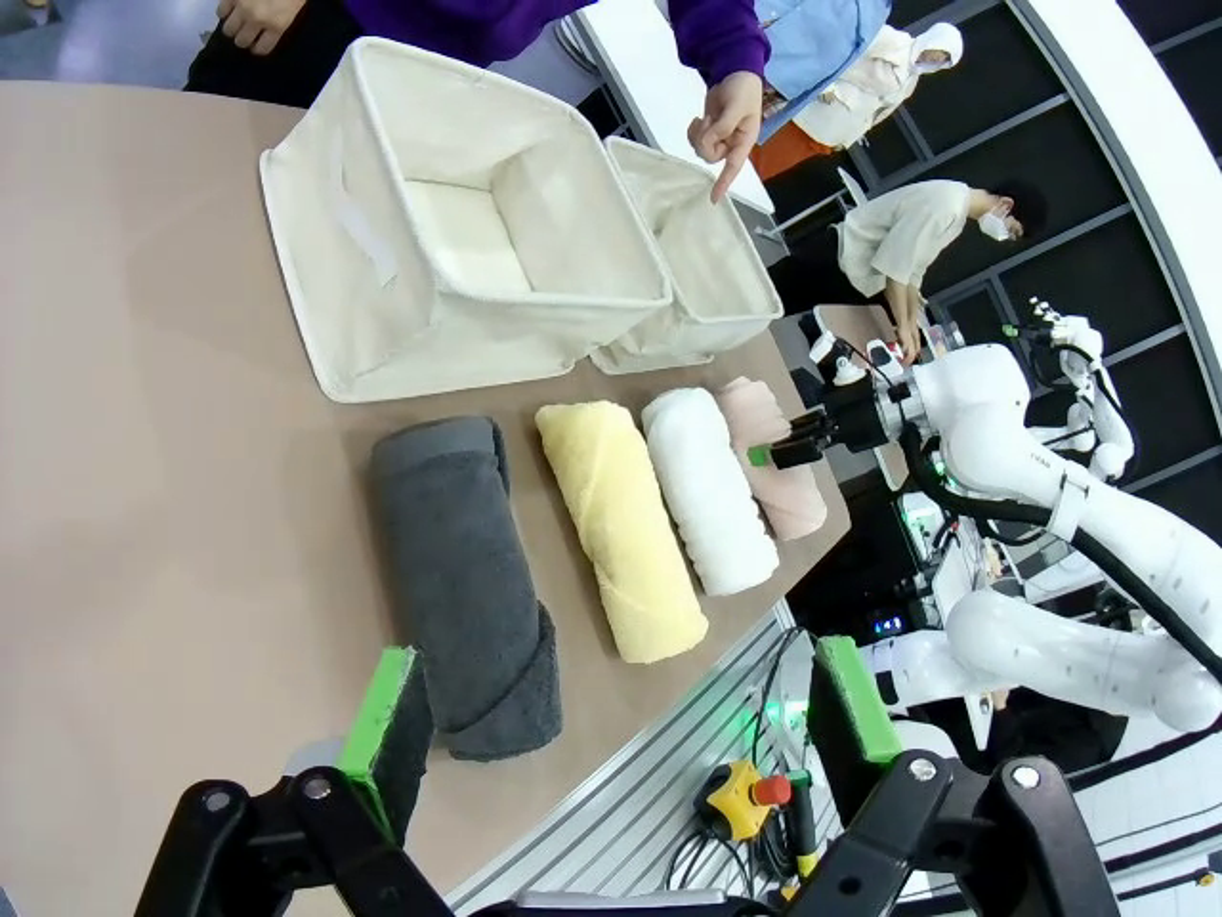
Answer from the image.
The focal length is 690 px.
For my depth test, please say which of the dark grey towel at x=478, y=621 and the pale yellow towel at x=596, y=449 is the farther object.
the pale yellow towel
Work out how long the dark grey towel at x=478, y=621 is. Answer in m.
approx. 0.199 m
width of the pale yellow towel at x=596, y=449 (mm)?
approx. 73 mm
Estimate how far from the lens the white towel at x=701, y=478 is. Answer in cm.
approx. 66.3 cm
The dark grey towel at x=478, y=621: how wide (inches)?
approx. 3.3 in
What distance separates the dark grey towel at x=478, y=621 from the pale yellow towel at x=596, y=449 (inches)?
approx. 8.0 in
